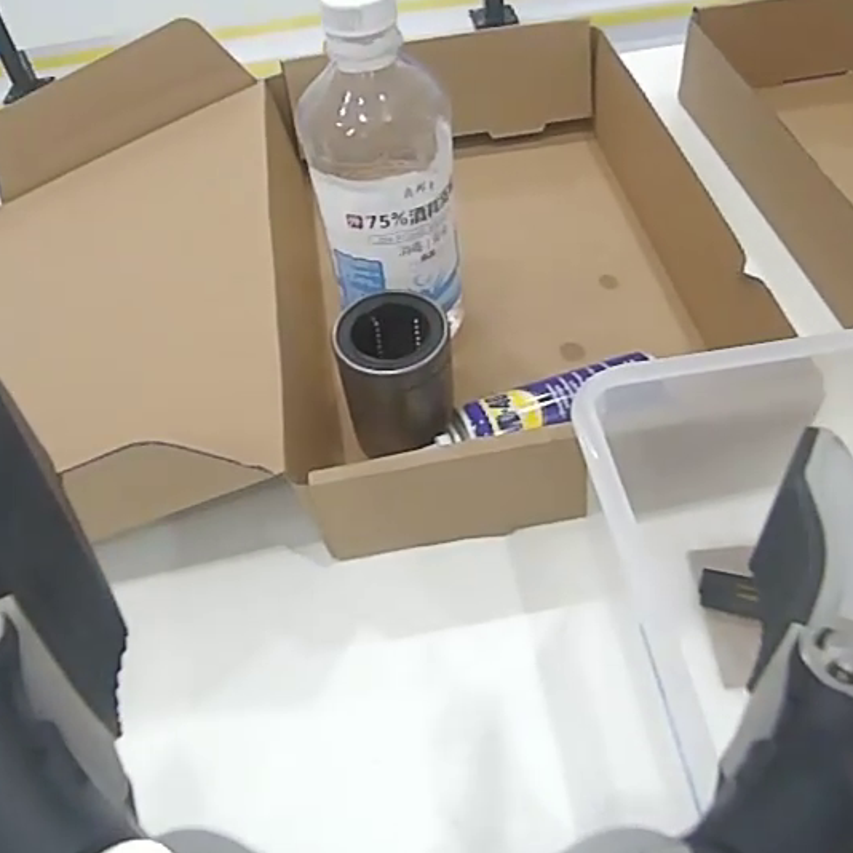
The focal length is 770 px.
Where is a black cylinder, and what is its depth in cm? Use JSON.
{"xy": [398, 408], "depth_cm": 33.1}
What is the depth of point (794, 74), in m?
0.537
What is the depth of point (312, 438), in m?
0.344
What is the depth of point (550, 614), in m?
0.320
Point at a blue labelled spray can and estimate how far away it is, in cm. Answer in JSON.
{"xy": [540, 401], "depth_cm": 33.1}
